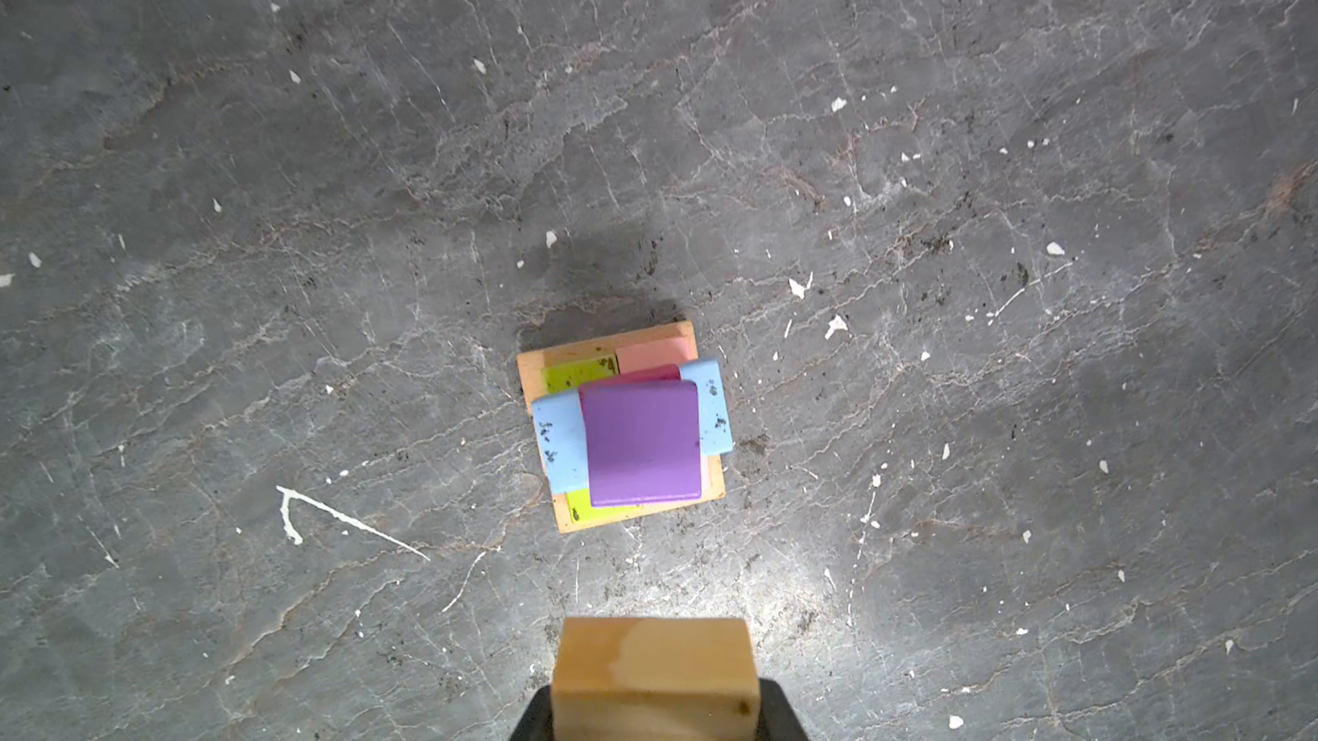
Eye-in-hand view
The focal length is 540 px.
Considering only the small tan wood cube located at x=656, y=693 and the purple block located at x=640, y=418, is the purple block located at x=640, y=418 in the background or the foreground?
the background

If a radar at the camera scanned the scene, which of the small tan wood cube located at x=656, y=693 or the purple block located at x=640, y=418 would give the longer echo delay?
the purple block

